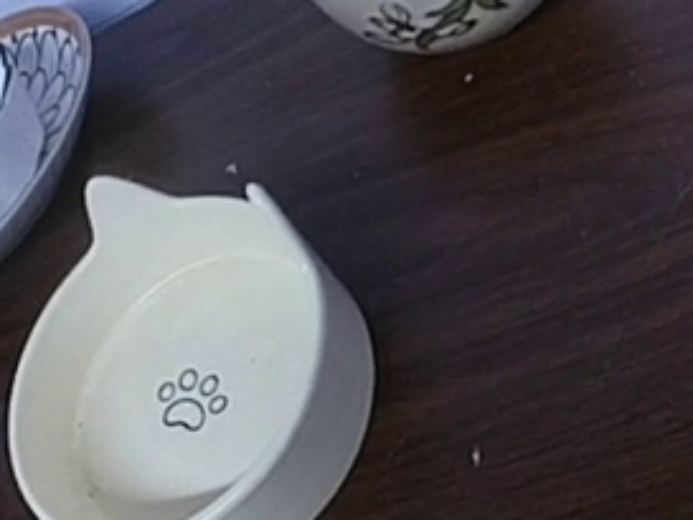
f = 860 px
Input: Find out if the spot at (610,318) is farther than 0.1 meters from the camera
A: No
B: Yes
Output: B: Yes
Input: Find out if the spot at (333,46) is farther than 0.2 meters from the camera
A: Yes
B: No
Output: A: Yes
Input: Find out if the spot at (140,277) is farther than 0.7 meters from the camera
A: Yes
B: No
Output: B: No
